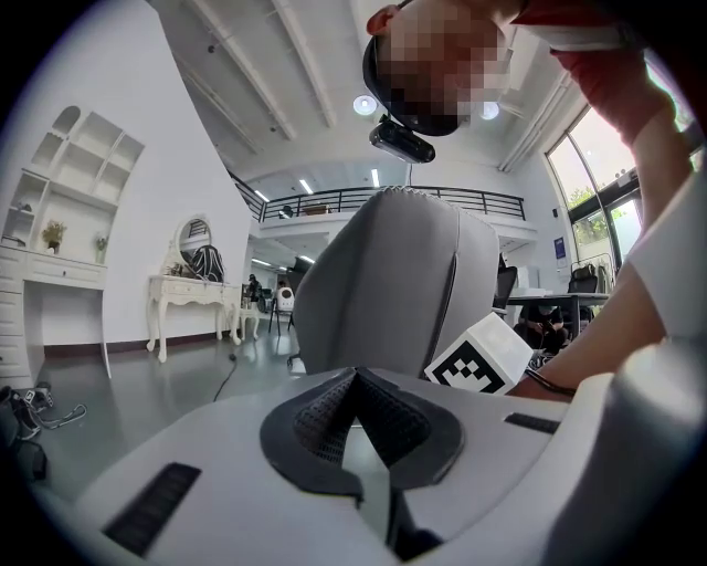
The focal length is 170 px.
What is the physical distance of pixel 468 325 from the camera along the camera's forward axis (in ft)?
0.89

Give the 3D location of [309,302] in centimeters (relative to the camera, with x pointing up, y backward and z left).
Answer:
(-2.4, -24.6, 6.5)

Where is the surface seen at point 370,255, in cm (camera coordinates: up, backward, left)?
(3.7, -20.0, -2.1)

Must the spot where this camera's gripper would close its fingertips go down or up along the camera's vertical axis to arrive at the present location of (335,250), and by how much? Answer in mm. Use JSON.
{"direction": "up", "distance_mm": 101}

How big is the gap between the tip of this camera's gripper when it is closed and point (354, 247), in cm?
13.7

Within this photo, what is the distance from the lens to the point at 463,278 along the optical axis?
244mm

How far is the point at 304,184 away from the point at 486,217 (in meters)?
6.06

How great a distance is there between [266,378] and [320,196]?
4.66 m

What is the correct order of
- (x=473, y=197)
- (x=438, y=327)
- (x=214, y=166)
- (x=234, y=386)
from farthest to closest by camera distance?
(x=473, y=197), (x=214, y=166), (x=234, y=386), (x=438, y=327)

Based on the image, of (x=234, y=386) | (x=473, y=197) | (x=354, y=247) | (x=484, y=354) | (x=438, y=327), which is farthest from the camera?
(x=473, y=197)

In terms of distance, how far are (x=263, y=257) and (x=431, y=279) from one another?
684.0cm

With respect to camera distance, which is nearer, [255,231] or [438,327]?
[438,327]

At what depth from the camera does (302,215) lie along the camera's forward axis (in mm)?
4374

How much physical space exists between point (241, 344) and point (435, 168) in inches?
229.80

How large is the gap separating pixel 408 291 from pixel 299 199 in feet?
16.38

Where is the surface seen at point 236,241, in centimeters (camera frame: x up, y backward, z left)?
(68.0, -218.0, 175.2)

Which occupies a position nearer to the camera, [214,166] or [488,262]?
[488,262]

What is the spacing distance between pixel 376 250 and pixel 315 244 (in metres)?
5.33

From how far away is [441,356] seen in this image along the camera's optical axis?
0.478 feet

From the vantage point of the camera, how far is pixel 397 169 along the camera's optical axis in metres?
4.80

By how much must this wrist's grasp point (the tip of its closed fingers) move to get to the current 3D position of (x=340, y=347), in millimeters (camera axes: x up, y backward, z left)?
(-29, -107, 25)

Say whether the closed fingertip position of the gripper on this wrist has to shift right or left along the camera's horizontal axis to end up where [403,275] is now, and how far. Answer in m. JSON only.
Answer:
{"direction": "right", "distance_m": 0.058}

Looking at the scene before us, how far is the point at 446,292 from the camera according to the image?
239mm

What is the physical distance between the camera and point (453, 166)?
12.226 ft

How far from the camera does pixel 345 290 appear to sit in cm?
20.9

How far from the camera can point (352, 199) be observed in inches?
165.94

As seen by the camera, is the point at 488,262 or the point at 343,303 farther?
the point at 488,262
